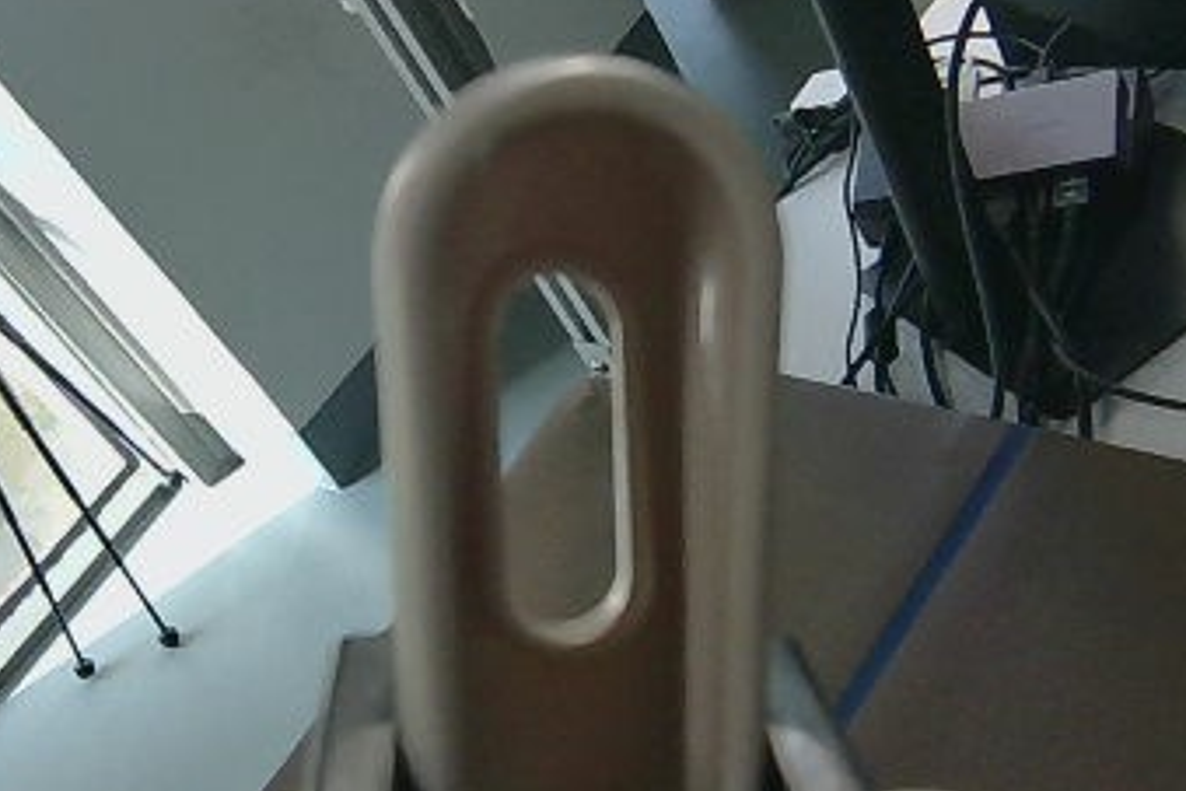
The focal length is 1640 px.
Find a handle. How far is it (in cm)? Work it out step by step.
Location: (579, 750)
Edges: (400, 607), (760, 607)
Apparent size = 760 − 400 = 360 px
True size ≈ 2.8 cm
Depth = focal length × true size / apparent size = 1640 × 2.8 / 360 = 12.8 cm
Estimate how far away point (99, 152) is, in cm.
180.8
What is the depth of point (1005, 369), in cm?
78.3
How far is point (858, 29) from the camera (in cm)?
72.9
